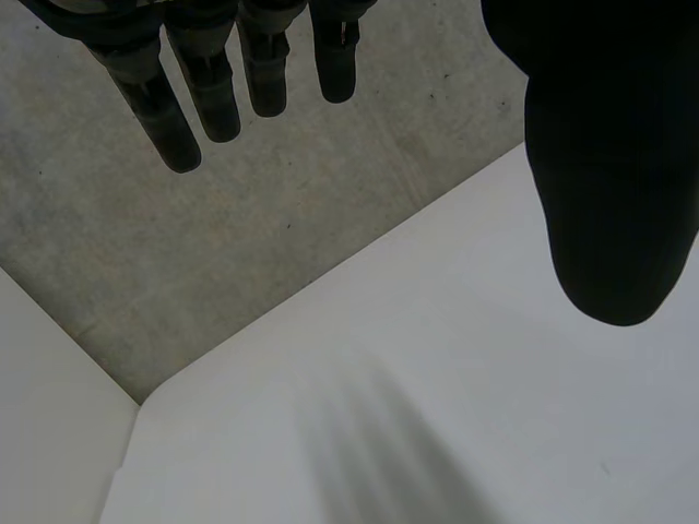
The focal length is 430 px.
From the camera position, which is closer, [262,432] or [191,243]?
[262,432]

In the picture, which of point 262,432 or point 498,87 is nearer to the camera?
point 262,432

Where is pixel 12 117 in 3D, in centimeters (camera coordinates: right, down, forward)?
(-43.3, -19.0, 54.5)

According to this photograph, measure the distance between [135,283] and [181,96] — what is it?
280 millimetres

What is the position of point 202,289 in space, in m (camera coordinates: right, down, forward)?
(-0.232, 0.038, 0.670)

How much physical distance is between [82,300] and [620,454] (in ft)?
2.202

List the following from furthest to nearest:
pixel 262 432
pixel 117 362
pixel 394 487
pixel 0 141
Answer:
1. pixel 117 362
2. pixel 0 141
3. pixel 262 432
4. pixel 394 487

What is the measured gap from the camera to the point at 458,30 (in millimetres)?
675

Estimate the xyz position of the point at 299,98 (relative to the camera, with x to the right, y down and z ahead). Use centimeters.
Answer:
(-7.6, -24.9, 63.6)

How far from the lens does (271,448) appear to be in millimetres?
409

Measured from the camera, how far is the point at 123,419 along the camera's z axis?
1.991ft

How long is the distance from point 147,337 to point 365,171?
0.432 metres

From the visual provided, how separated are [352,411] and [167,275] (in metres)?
0.397

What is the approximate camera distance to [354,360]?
45.9 centimetres

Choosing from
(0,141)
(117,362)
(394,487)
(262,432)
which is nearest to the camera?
(394,487)

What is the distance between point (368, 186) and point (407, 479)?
490 millimetres

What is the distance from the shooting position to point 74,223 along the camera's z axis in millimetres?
596

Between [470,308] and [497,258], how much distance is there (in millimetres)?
82

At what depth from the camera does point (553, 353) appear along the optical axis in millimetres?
328

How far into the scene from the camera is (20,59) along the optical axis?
53.2 cm

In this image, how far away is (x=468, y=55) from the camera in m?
0.691

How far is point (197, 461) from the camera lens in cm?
45.2

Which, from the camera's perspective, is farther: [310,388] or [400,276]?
[400,276]
